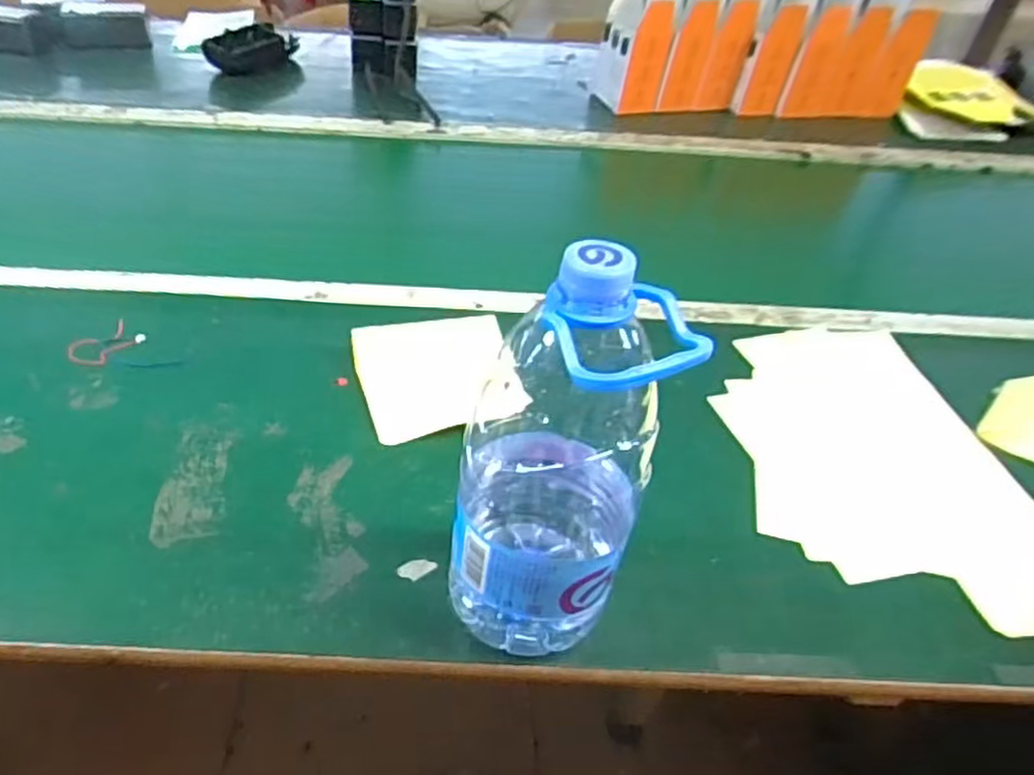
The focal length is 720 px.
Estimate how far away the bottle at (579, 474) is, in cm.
40.1
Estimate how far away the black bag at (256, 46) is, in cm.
119.8
